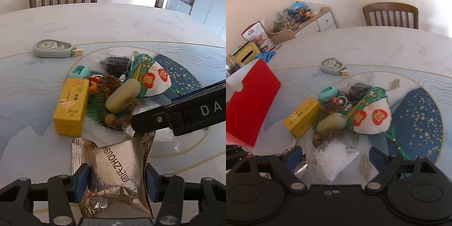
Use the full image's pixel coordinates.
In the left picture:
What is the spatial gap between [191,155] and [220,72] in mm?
261

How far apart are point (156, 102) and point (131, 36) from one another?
0.692 feet

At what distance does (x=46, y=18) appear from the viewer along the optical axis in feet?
1.380

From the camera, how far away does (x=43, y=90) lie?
0.820 ft

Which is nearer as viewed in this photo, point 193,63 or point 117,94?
point 117,94

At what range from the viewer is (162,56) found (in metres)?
0.352

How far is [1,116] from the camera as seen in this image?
0.213m

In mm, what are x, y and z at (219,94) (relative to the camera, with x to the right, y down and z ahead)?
(63, -12, 93)

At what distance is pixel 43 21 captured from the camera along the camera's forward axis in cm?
40.6

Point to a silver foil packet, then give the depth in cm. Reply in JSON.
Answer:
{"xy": [115, 169], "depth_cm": 13.1}

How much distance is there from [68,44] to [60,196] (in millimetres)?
297

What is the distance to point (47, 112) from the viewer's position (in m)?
0.226

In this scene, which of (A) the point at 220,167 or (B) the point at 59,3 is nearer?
(A) the point at 220,167

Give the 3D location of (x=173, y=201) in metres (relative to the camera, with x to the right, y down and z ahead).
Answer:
(0.027, 0.038, 0.069)

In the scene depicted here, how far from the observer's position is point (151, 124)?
0.130m

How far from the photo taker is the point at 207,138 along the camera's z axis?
0.232m

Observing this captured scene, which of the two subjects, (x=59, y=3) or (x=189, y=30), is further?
(x=59, y=3)

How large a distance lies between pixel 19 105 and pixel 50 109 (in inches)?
1.90
